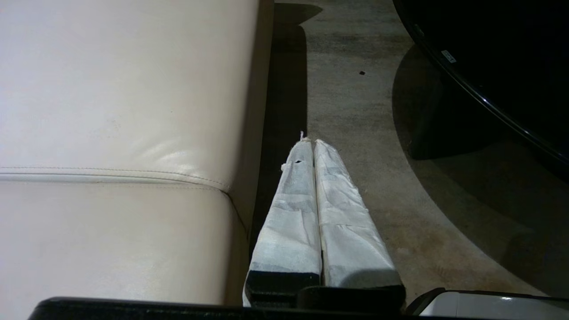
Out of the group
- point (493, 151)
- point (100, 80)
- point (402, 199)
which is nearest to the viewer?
point (100, 80)

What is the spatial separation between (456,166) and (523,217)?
0.644 ft

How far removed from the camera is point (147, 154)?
12.89 inches

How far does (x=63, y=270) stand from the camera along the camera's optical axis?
0.866 ft

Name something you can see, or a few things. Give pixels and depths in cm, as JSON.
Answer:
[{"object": "cream sofa", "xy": [110, 111], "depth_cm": 35.4}]

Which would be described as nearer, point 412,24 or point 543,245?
point 412,24

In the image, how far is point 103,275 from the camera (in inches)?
10.29

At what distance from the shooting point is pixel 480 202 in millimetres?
742

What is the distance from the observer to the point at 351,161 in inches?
31.50

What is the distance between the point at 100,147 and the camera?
33.3cm

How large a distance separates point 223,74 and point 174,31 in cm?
11.3

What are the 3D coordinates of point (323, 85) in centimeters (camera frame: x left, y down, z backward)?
(-12.9, -26.1, -94.1)

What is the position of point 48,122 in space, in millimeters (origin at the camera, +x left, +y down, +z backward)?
(290, -52, -350)

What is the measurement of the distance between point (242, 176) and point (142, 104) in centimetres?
15.5

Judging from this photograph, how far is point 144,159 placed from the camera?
0.324m

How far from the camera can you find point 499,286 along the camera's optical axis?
2.103ft

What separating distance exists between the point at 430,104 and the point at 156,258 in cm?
65.2

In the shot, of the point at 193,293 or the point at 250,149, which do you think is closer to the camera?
the point at 193,293
